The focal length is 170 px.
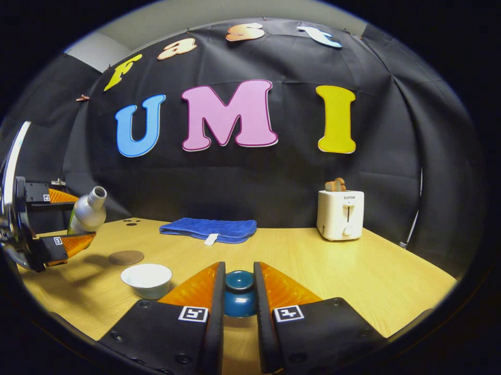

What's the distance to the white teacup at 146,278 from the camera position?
186 mm.
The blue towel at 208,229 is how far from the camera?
586 mm.
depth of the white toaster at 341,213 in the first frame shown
415 mm.
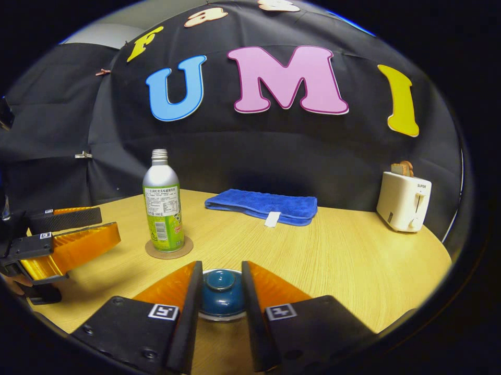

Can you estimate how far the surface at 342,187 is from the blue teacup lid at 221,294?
559 mm.
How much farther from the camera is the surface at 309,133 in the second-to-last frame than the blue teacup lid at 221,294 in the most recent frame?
453 mm.
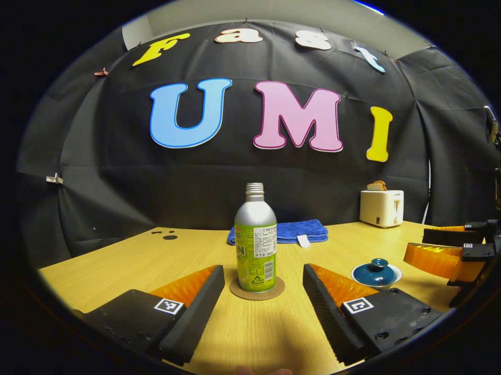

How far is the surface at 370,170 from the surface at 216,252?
722 mm.
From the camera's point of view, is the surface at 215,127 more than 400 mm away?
Yes.
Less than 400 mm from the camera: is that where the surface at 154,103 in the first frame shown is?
No.
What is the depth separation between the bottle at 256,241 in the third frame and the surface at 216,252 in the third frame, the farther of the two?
195 mm.
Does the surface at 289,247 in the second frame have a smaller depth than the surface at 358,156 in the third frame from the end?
Yes.
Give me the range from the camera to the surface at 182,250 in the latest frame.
414 mm.
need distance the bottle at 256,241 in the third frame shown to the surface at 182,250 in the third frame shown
303 mm.
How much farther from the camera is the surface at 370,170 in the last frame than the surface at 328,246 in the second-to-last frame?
301 mm.
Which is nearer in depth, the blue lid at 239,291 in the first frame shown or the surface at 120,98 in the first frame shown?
The blue lid at 239,291 in the first frame shown.
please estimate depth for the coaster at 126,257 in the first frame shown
301 mm.
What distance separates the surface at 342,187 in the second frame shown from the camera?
530 mm.
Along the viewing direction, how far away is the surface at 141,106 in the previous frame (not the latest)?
614 mm.
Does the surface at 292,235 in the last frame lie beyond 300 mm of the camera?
Yes.
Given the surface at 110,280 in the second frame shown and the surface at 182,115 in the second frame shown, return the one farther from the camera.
The surface at 182,115 in the second frame shown.
